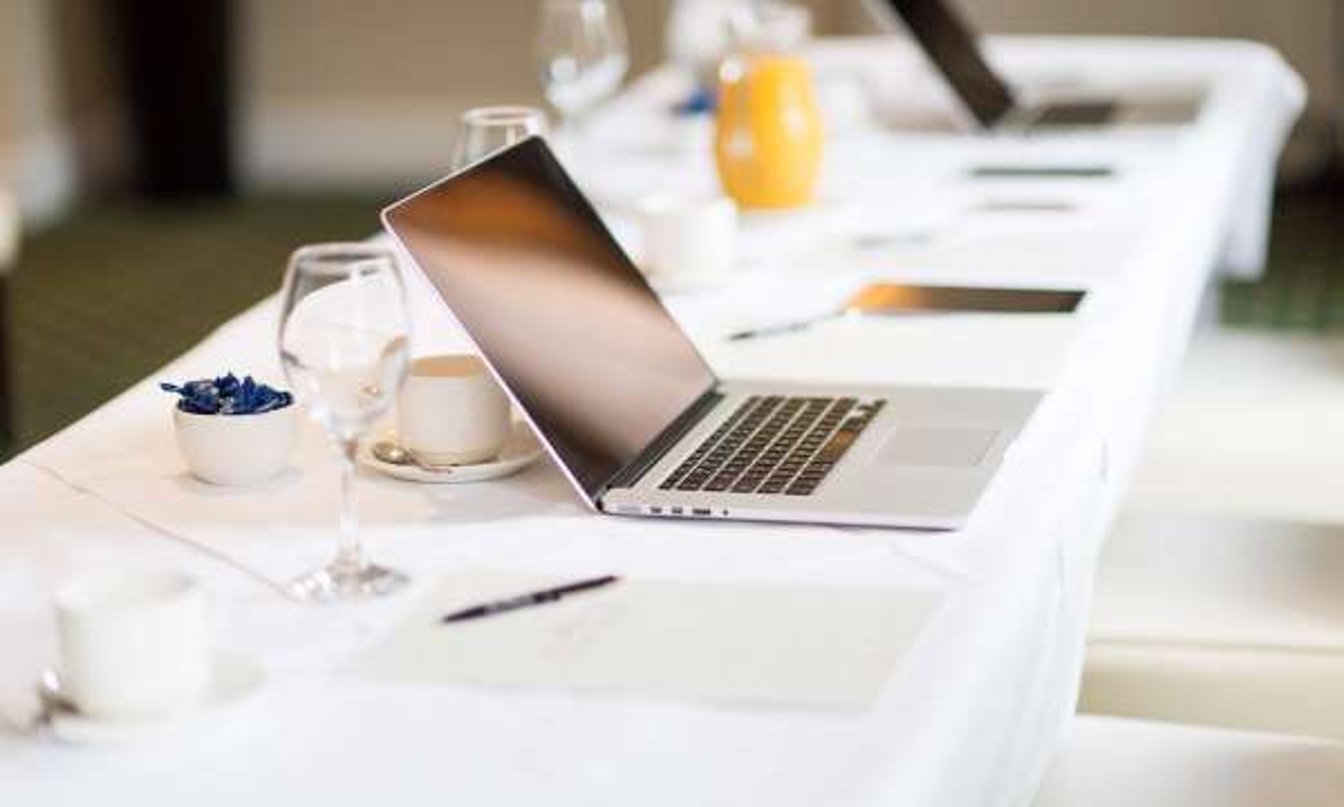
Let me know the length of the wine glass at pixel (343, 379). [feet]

Roughly 0.6ft.

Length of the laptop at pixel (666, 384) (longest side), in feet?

close to 1.3ft

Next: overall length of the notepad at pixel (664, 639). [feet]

I'd put the notepad at pixel (664, 639) at 0.9ft.

